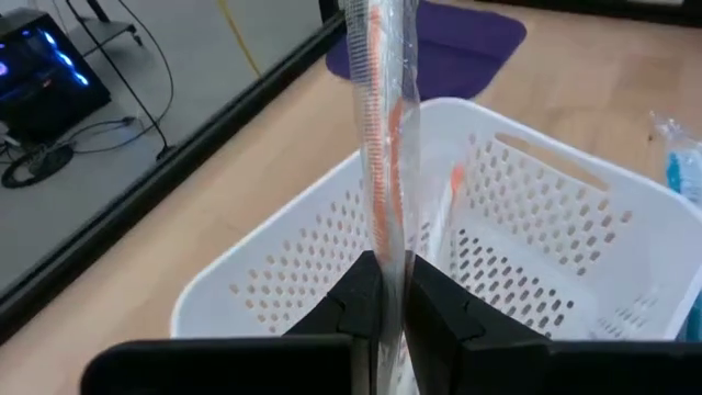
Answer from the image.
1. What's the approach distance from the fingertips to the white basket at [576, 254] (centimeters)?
8.6 cm
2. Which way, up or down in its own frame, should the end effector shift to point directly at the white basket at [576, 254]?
Down
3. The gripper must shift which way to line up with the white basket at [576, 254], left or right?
Right
